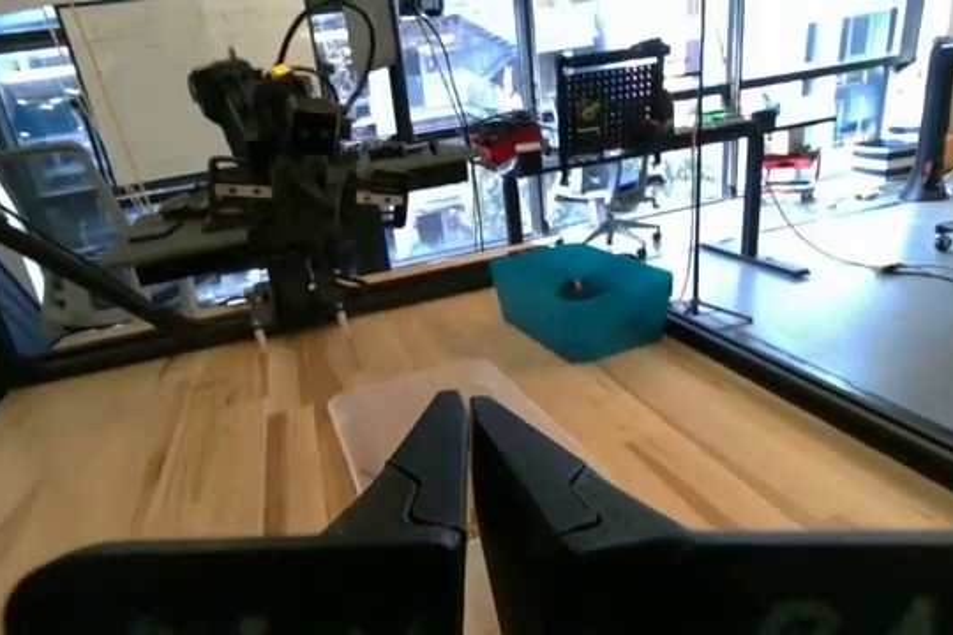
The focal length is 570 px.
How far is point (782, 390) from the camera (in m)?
0.454
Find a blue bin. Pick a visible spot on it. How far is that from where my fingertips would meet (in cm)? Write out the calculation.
Where the fingertips would meet: pixel (479, 414), depth ≈ 10.9 cm
Blue bin: pixel (599, 316), depth ≈ 54.0 cm
Forward = object depth - fingertip depth = 54.0 - 10.9 = 43.1 cm
Right of the fingertips ≈ 15.5 cm
Down from the fingertips ≈ -1.9 cm
Distance = √(forward² + right² + down²) = √(43.1² + 15.5² + (-1.9)²) = 45.8 cm
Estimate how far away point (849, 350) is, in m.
2.160
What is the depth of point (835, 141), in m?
4.109
